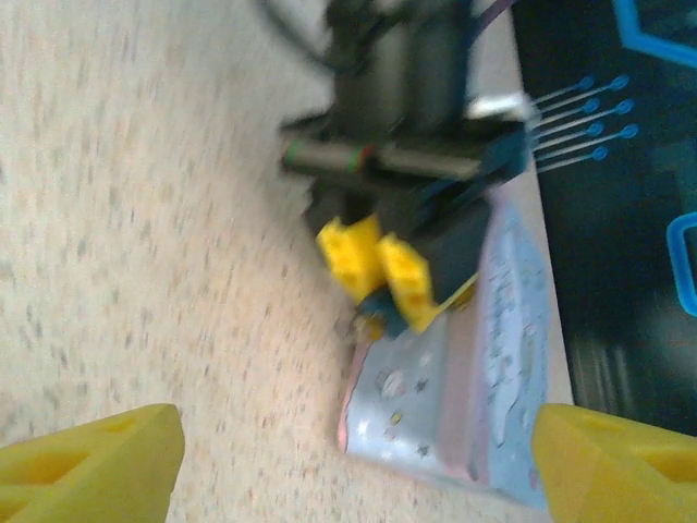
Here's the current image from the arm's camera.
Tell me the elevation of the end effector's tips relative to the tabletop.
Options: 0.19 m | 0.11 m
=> 0.11 m
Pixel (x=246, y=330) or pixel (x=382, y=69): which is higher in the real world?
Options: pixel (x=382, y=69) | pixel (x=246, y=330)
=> pixel (x=382, y=69)
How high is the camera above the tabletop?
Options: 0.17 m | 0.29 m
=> 0.17 m
